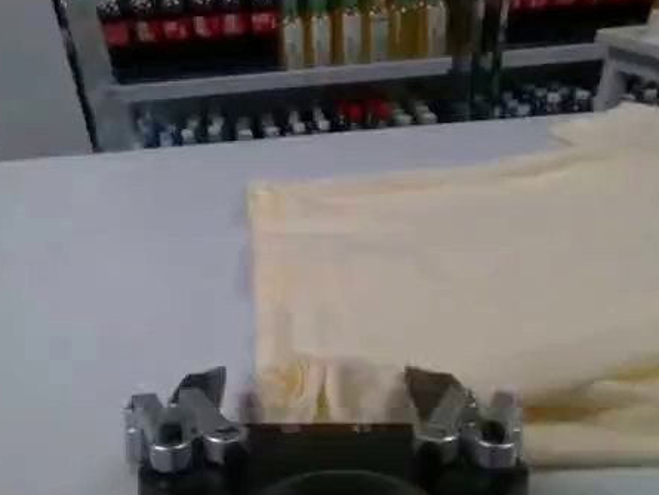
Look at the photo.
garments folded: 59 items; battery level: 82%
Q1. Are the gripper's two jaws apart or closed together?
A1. Apart

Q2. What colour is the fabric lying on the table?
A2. Pale cream yellow

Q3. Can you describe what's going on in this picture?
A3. A gripper with two metal jaws is positioned over a pale table with a piece of light fabric spread across its right side. Behind the table are shelves stocked with rows of bottles. The image is a little blurry.

Q4. distance the shirt near (508, 261) and the spot at (476, 346)
(Unit: cm) Just the number.
A4. 9.3

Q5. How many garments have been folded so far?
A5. So far, 59 items have been folded.

